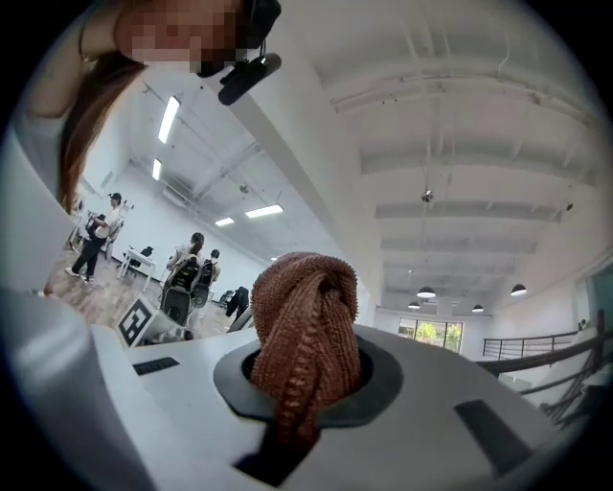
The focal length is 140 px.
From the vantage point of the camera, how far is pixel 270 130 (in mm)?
909

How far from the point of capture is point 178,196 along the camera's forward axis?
4308mm

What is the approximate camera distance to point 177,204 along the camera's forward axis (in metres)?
4.564

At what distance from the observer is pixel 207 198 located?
5.056m

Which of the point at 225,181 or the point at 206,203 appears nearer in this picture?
the point at 225,181

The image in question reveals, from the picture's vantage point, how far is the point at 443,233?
3232mm

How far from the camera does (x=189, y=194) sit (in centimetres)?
454.1

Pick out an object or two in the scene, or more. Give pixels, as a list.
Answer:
- cloth (306, 325)

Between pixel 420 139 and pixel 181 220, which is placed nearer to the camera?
pixel 420 139

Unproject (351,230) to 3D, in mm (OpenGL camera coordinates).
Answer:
(676, 268, -2317)

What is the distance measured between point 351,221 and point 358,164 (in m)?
1.247

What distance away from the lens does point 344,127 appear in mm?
1922

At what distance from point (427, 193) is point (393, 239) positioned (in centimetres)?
289.2

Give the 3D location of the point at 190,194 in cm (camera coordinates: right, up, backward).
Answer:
(-478.6, 209.6, -459.1)

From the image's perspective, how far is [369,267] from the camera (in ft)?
12.232

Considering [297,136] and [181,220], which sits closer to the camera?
[297,136]

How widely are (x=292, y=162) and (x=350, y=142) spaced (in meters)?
1.681

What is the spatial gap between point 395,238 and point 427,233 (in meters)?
1.017
